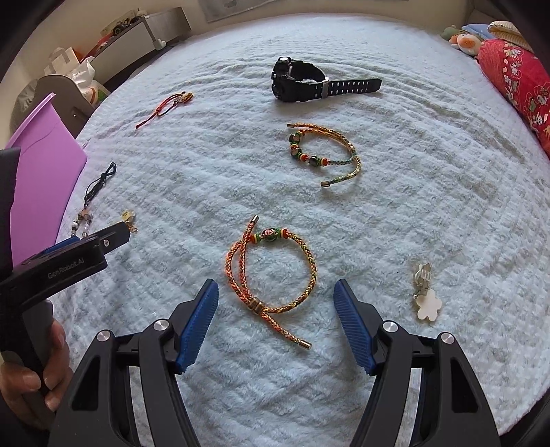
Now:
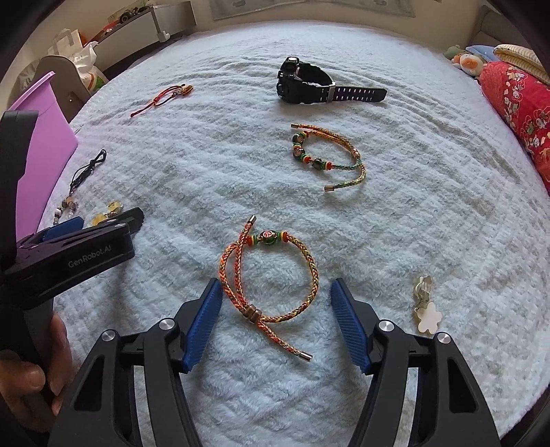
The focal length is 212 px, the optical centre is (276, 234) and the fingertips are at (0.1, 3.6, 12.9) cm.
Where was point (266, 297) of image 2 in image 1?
[268, 290]
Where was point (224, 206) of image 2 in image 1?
[229, 208]
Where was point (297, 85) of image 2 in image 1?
[291, 84]
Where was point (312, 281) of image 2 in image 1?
[310, 274]
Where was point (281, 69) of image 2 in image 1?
[274, 70]
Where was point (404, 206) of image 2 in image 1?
[401, 195]
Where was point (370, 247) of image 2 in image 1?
[367, 237]
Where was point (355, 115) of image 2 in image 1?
[351, 108]
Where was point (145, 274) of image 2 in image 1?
[160, 276]
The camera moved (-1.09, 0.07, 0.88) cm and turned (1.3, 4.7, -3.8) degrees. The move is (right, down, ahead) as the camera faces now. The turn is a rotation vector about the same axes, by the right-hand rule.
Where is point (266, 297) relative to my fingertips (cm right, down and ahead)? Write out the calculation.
In image 1: (268, 290)
Lens distortion: small
Corrected for the turn = (268, 290) rotated by (-1.3, -4.7, 3.8) degrees = (246, 294)
Disparity in x = 246 - 266 = -20 px
Pixels from centre = 246 - 276 = -30 px
Depth = (focal length · move right - pixels from centre · move ahead) / disparity = (212 · (-1.09) - (-30) · 0.88) / (-20) = (-231.08 - (-26.4)) / (-20) = -204.68 / (-20) = 10.2 cm
Right of the camera = (x - centre x) · depth / focal length = (266 - 276) · 10.2 / 212 = -0.5 cm
Down from the camera = (y - centre y) · depth / focal length = (297 - 234) · 10.2 / 212 = 3.0 cm
From the fingertips = (right, down, depth) - fingertips = (-0.5, 3.0, 10.2) - (0.1, 3.6, 12.9) = (-0.6, -0.6, -2.7) cm
If I closed now, would that point be between the fingertips? maybe
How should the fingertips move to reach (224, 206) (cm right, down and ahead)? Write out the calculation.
In image 1: (229, 208)
Lens distortion: small
Corrected for the turn = (229, 208) rotated by (-1.3, -4.7, 3.8) degrees = (212, 209)
Disparity in x = 212 - 224 = -12 px
Pixels from centre = 212 - 276 = -64 px
Depth = (focal length · move right - pixels from centre · move ahead) / disparity = (212 · (-1.09) - (-64) · 0.88) / (-12) = (-231.08 - (-56.32)) / (-12) = -174.76 / (-12) = 14.6 cm
Right of the camera = (x - centre x) · depth / focal length = (224 - 276) · 14.6 / 212 = -3.6 cm
Down from the camera = (y - centre y) · depth / focal length = (206 - 234) · 14.6 / 212 = -1.9 cm
From the fingertips = (right, down, depth) - fingertips = (-3.6, -1.9, 14.6) - (0.1, 3.6, 12.9) = (-3.7, -5.5, 1.7) cm
If I closed now, would that point be between the fingertips? no
